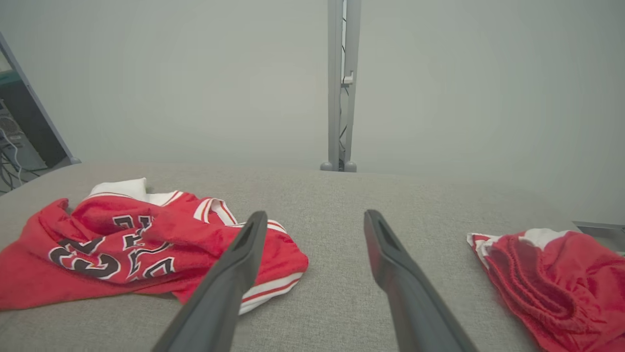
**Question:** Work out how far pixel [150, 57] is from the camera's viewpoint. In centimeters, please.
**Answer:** 65.6 centimeters

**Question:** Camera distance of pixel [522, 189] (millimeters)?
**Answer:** 427 millimeters

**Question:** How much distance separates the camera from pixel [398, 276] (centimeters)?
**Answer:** 7.4 centimeters

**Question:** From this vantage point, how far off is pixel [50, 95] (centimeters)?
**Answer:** 74.8 centimeters

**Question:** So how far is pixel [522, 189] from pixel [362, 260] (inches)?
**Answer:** 14.4 inches

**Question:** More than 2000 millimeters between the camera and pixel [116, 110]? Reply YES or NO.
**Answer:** NO

